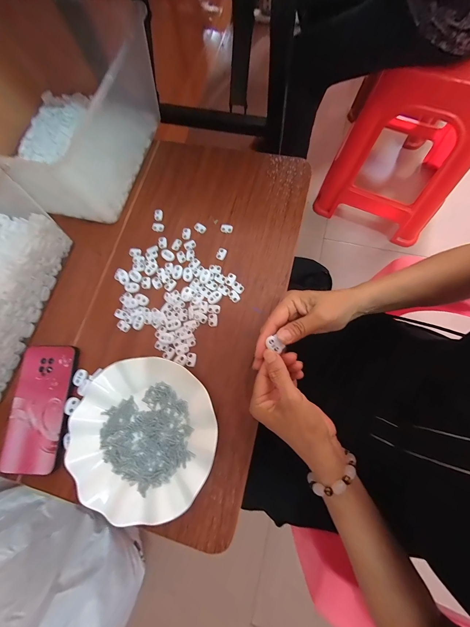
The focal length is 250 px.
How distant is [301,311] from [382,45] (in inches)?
24.97

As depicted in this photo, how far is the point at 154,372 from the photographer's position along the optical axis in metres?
0.338

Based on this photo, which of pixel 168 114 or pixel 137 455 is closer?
pixel 137 455

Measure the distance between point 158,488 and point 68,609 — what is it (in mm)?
413

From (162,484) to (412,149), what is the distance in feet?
4.622

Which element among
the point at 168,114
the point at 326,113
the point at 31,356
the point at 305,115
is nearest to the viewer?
the point at 31,356

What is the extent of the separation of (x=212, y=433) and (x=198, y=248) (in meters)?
0.270

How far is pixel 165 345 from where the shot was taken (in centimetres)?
36.3

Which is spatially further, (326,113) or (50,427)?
(326,113)

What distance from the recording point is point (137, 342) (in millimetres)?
368

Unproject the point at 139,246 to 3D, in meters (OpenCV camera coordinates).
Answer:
(-0.154, -0.108, 0.412)

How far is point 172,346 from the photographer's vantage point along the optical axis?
0.364 m

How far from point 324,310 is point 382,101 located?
2.245ft

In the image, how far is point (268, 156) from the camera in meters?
0.446

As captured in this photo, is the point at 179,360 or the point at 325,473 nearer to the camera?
the point at 325,473

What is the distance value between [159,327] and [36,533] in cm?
48.8

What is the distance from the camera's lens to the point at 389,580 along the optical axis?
24.5 cm

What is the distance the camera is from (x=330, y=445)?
26.0 cm

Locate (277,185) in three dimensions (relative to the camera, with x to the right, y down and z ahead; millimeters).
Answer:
(71, -217, 430)

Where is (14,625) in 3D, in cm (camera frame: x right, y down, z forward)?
(-32.9, 46.6, 37.9)

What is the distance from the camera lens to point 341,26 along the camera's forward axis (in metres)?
0.521

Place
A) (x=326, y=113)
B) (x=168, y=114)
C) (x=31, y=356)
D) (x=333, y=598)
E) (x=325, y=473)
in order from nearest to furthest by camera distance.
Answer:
1. (x=325, y=473)
2. (x=333, y=598)
3. (x=31, y=356)
4. (x=168, y=114)
5. (x=326, y=113)

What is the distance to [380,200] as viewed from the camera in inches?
32.41
